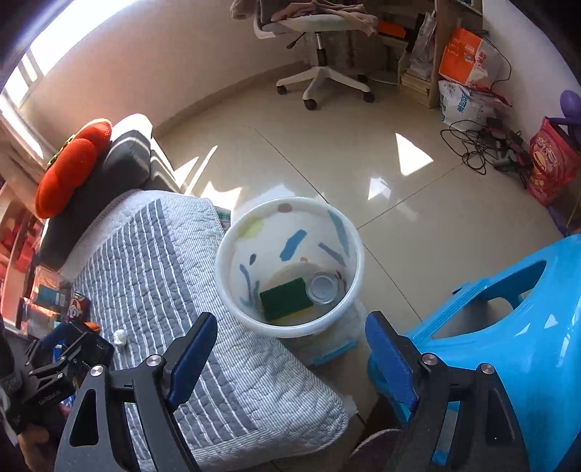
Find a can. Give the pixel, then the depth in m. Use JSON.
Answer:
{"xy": [322, 289], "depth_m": 0.409}

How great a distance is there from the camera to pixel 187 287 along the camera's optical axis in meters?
0.320

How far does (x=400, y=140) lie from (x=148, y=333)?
3.358ft

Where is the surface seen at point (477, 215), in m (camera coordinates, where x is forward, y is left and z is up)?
(0.557, -0.631, 0.136)

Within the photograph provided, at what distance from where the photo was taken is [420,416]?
44 mm

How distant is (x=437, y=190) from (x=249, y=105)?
111.3 centimetres

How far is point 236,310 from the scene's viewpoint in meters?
0.246

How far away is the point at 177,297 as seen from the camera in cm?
31.8

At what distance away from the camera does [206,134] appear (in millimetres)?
1043

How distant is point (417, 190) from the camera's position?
64.0cm

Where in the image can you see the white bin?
(232, 291)

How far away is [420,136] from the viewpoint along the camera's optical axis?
0.753m

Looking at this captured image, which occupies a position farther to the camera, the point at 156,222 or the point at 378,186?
the point at 378,186

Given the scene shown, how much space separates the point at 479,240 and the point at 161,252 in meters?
0.847

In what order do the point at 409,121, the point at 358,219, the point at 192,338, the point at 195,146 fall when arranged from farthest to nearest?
1. the point at 195,146
2. the point at 409,121
3. the point at 358,219
4. the point at 192,338

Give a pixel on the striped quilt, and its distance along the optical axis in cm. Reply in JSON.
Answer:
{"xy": [152, 275], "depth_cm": 34.6}

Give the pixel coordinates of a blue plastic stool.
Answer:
(508,326)

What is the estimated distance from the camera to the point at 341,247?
12.90 inches

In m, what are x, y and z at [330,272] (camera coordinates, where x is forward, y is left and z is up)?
(0.413, -0.073, -0.032)

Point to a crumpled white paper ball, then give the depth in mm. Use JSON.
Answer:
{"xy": [119, 337], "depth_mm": 286}

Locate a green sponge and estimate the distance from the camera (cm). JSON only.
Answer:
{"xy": [284, 298], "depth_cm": 39.4}

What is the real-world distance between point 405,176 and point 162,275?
2.512ft

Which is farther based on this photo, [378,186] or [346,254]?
[378,186]
